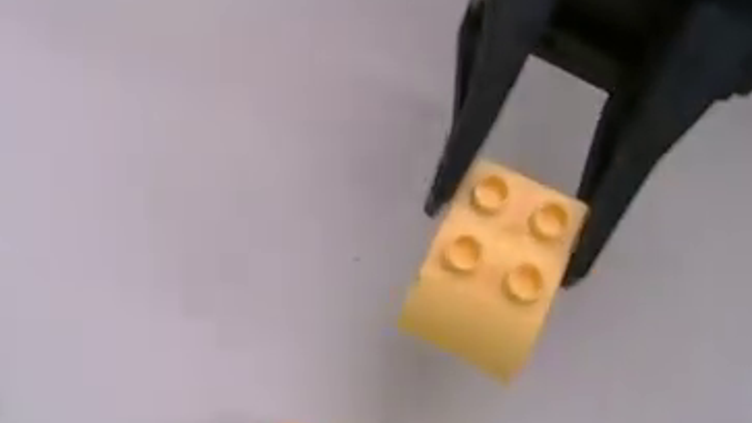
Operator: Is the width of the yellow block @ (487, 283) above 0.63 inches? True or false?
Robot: true
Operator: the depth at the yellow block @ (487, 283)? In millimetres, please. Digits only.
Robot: 189
